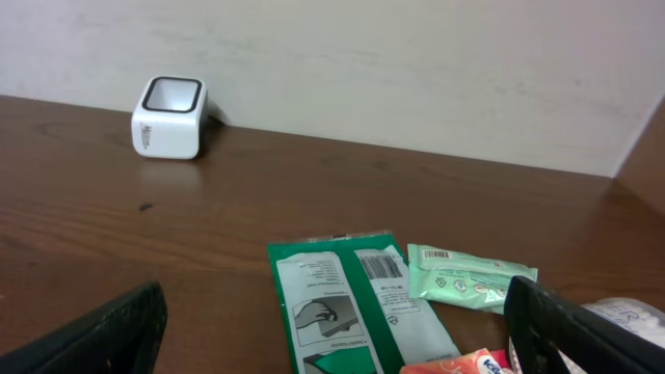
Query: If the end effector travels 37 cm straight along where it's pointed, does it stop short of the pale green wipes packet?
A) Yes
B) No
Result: B
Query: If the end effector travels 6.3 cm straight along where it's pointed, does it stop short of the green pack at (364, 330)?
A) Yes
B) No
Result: A
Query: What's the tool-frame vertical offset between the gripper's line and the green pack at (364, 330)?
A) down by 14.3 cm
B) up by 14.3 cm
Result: A
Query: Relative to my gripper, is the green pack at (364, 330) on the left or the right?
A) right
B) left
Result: A
